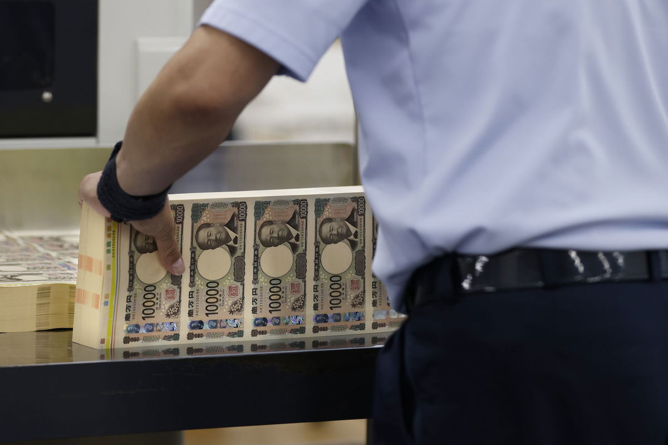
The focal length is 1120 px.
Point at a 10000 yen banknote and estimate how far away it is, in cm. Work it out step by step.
Position in the image: (152, 289)
Edges: (148, 341), (172, 205)
Span in pixels = sqrt((172 - 148)^2 + (341 - 205)^2) = 138 px
Actual span: about 15.9 cm
Depth = focal length * actual span / span in pixels = 1120 * 15.9 / 138 = 129.0 cm
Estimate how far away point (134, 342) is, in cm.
128.0
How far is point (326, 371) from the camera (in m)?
1.251
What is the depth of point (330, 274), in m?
1.338
